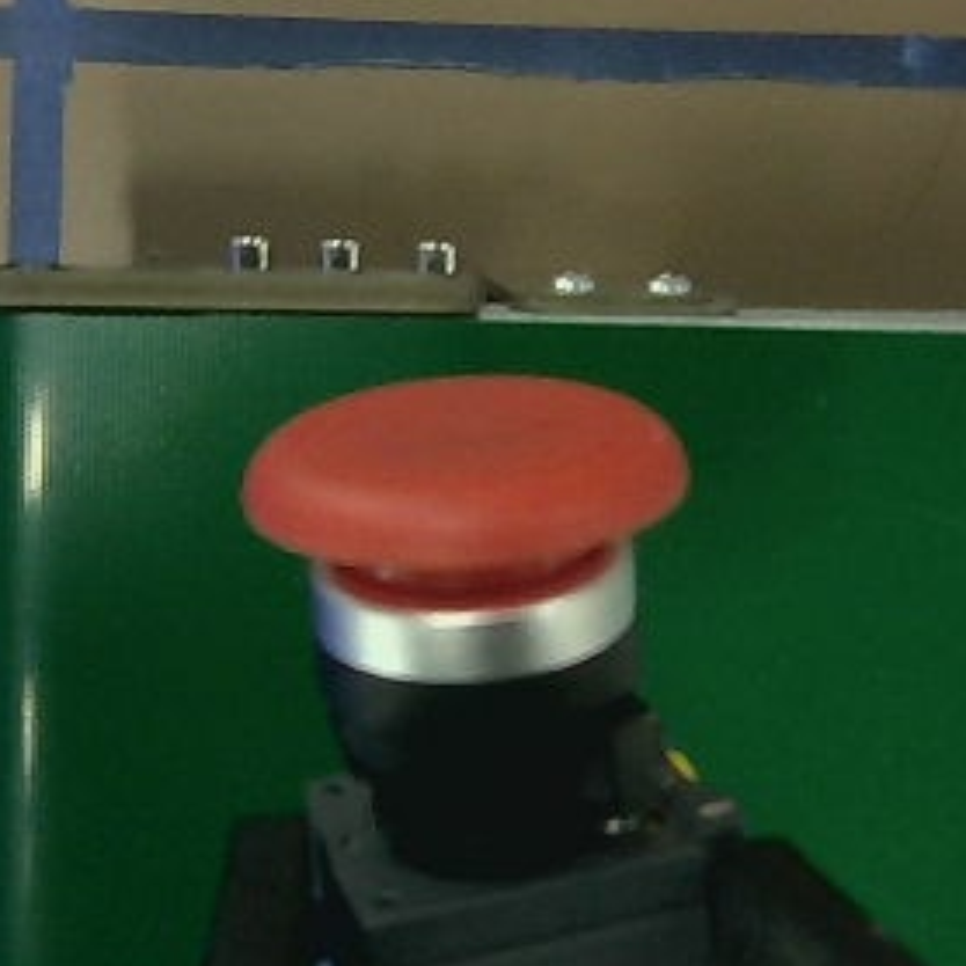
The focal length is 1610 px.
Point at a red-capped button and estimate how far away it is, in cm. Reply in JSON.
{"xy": [456, 477], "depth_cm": 14.1}
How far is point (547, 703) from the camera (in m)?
0.140
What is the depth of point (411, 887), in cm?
13.9
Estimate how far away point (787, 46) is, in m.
0.301
